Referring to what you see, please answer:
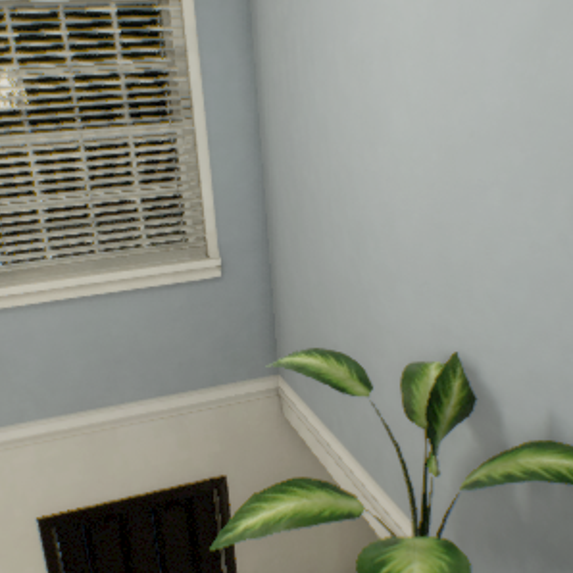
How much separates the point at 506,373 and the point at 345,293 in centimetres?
103

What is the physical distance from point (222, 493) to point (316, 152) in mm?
2237

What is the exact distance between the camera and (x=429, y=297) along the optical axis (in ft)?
6.43

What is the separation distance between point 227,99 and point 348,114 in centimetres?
119

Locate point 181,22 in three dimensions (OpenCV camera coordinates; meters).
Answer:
(-0.55, -1.37, 3.21)

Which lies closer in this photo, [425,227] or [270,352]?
[425,227]

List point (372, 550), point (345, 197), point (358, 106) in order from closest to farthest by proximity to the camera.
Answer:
point (372, 550) → point (358, 106) → point (345, 197)

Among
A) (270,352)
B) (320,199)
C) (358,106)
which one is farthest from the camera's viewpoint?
(270,352)

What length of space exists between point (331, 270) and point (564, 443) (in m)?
1.39

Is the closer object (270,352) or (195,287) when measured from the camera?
(195,287)

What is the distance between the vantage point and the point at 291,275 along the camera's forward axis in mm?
3253

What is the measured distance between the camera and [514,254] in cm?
155

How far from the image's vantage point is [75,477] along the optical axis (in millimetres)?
3485

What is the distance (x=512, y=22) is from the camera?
144 cm

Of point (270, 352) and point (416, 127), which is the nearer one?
point (416, 127)

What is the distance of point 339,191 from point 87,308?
1.61 metres

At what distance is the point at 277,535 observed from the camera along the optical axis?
4020 mm

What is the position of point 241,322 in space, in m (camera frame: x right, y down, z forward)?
(-0.27, 0.21, 3.62)

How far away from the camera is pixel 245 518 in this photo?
145 centimetres

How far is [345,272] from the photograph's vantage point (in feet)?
8.42

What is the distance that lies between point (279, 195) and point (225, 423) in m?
1.44

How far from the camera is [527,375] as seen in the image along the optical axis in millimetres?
1566

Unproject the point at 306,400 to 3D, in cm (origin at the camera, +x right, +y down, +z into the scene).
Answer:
(10, 62, 331)
